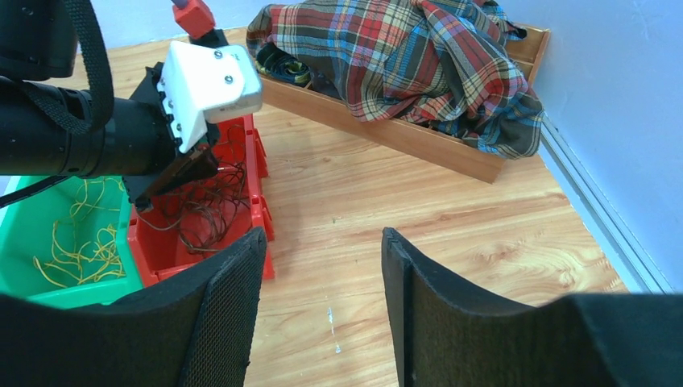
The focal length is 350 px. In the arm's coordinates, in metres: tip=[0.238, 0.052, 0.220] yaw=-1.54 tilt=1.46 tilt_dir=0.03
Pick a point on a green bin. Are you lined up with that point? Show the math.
Green bin: pixel (26, 245)
Spot straight below the gripper: (345, 340)
Error right in the image ≈ -0.305 m
Error up in the image ≈ 0.075 m
Image right, in the arm's axes = (cos(yaw), sin(yaw)) = (cos(-1.54), sin(-1.54)) = (0.031, -1.000)
Image up, in the arm's axes = (-sin(yaw), cos(yaw)) = (1.000, 0.031)
Move = error right × image right + error up × image up = -0.305 × (0.031, -1.000) + 0.075 × (1.000, 0.031) = (0.066, 0.307) m
Target = tip + move = (0.238, 0.052) + (0.066, 0.307) = (0.304, 0.359) m
Length of the move = √(0.066² + 0.307²) = 0.314 m
Lined up (within 0.02 m)? 0.314 ≥ 0.02, so no
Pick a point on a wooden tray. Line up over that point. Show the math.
Wooden tray: pixel (406, 137)
Spot straight below the gripper: (345, 340)
Error right in the image ≈ 0.077 m
Error up in the image ≈ 0.223 m
Image right, in the arm's axes = (cos(yaw), sin(yaw)) = (cos(-1.54), sin(-1.54)) = (0.031, -1.000)
Image up, in the arm's axes = (-sin(yaw), cos(yaw)) = (1.000, 0.031)
Move = error right × image right + error up × image up = 0.077 × (0.031, -1.000) + 0.223 × (1.000, 0.031) = (0.225, -0.070) m
Target = tip + move = (0.238, 0.052) + (0.225, -0.070) = (0.463, -0.018) m
Length of the move = √(0.225² + (-0.070)²) = 0.236 m
Lined up already (within 0.02 m)? 0.236 ≥ 0.02, so no
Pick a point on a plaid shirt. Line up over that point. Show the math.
Plaid shirt: pixel (413, 60)
Spot straight below the gripper: (345, 340)
Error right in the image ≈ 0.077 m
Error up in the image ≈ 0.240 m
Image right, in the arm's axes = (cos(yaw), sin(yaw)) = (cos(-1.54), sin(-1.54)) = (0.031, -1.000)
Image up, in the arm's axes = (-sin(yaw), cos(yaw)) = (1.000, 0.031)
Move = error right × image right + error up × image up = 0.077 × (0.031, -1.000) + 0.240 × (1.000, 0.031) = (0.242, -0.070) m
Target = tip + move = (0.238, 0.052) + (0.242, -0.070) = (0.480, -0.018) m
Length of the move = √(0.242² + (-0.070)²) = 0.252 m
Lined up already (within 0.02 m)? 0.252 ≥ 0.02, so no
